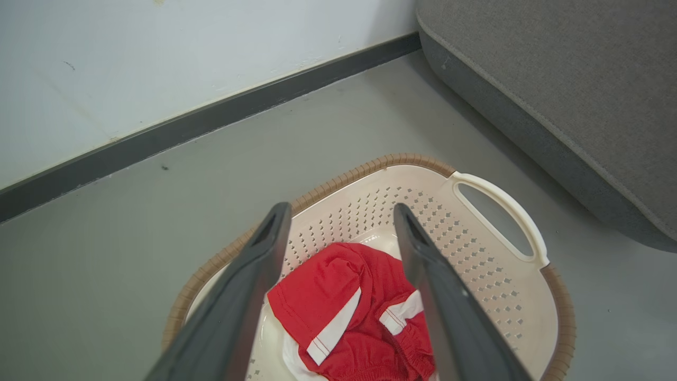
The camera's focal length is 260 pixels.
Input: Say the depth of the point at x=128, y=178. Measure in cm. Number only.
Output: 37.9
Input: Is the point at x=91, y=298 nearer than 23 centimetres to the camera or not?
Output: No
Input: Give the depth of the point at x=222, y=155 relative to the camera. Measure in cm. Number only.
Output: 40.9
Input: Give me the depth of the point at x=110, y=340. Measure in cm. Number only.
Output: 28.9
